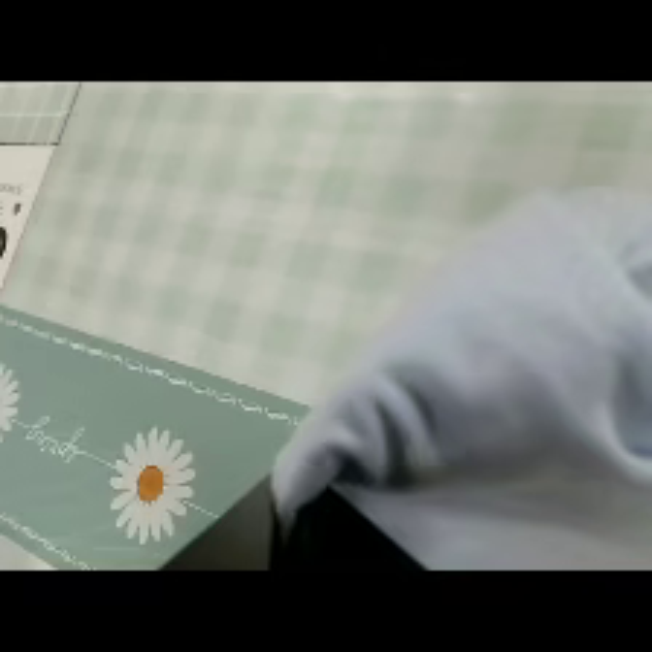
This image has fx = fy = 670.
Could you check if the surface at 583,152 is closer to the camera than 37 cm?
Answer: no
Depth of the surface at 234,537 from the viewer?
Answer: about 14.9 cm
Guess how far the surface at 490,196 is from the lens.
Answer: about 57.5 cm
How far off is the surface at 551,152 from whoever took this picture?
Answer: about 55.8 cm
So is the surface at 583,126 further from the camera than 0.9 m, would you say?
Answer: no
